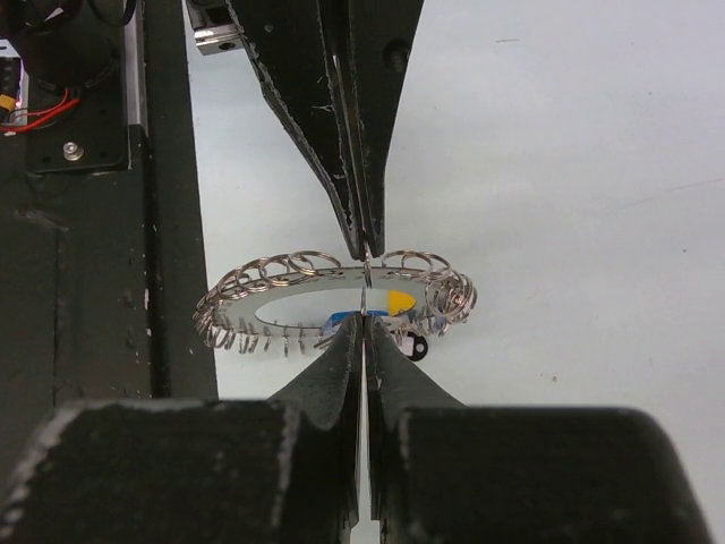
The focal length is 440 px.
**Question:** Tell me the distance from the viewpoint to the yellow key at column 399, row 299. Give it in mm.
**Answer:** 226 mm

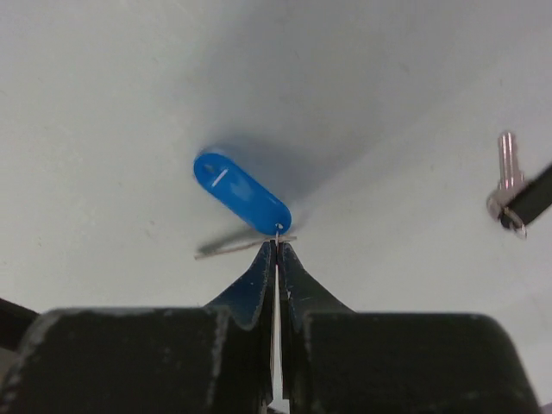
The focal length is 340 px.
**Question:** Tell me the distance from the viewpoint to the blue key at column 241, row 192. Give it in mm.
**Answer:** 148 mm

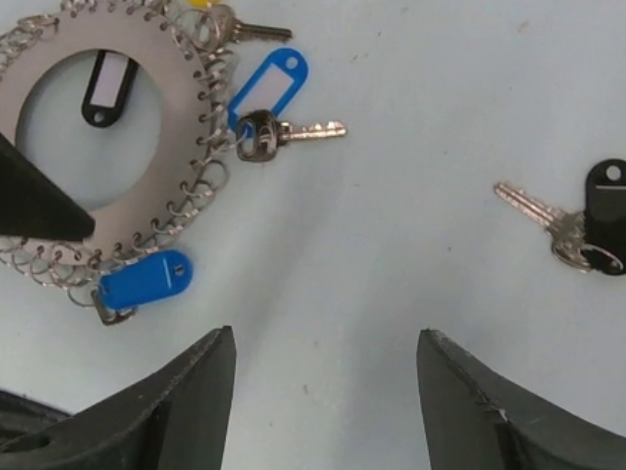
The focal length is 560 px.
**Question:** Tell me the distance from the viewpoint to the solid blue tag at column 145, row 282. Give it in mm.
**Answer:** 269 mm

